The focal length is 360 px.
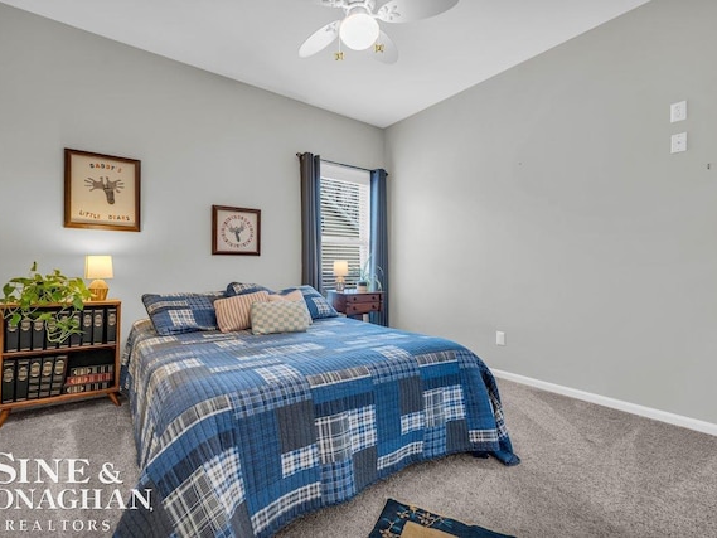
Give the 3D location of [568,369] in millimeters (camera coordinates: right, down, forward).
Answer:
(1699, 815, 2928)

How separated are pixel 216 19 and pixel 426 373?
2.87 meters

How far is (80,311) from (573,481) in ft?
10.3

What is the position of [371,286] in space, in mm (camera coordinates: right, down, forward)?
(150, 214, 4372)

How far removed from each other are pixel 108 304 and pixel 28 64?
1853 millimetres

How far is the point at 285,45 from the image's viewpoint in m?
2.97

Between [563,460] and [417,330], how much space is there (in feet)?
8.02

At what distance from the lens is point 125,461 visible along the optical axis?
1864 mm

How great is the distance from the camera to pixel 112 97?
2.95 meters

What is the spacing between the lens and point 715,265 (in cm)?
224

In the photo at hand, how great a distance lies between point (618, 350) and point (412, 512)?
2.09 meters

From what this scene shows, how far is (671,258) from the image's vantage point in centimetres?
241

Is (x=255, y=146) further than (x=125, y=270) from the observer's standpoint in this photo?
Yes

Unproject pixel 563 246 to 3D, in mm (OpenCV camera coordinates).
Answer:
(1683, -186, 2973)

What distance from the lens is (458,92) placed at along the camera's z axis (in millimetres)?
3799

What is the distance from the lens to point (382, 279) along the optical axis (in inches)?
180

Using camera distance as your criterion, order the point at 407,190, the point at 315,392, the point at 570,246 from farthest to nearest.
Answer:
the point at 407,190 > the point at 570,246 > the point at 315,392

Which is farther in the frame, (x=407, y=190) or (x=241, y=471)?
(x=407, y=190)

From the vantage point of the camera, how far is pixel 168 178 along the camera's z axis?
3191 mm

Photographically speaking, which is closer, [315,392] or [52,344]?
[315,392]

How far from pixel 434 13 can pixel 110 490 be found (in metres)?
2.88

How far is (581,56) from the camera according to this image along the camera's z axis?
9.38 ft

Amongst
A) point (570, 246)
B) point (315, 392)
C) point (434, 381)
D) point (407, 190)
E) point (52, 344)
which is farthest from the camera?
point (407, 190)
